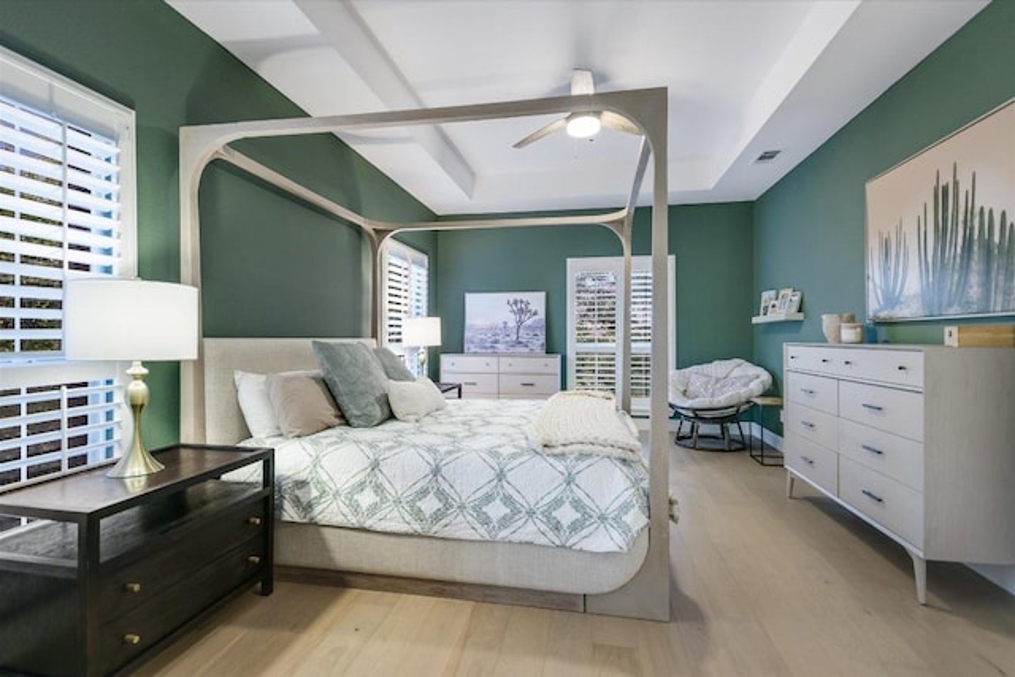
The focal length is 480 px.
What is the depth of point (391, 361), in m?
3.320
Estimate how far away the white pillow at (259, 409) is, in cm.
233.4
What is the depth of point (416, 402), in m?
2.822
